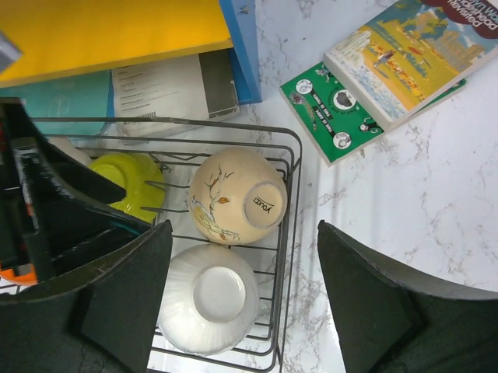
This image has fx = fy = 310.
How wide must the gripper open to fit around the beige bowl near <237, 193>?
10.1 cm
How far is the cream bowl near <210, 303> away from the beige bowl near <237, 193>?
10.6 cm
Give me the range from the camera to the rack near <179, 155>.
44.7 cm
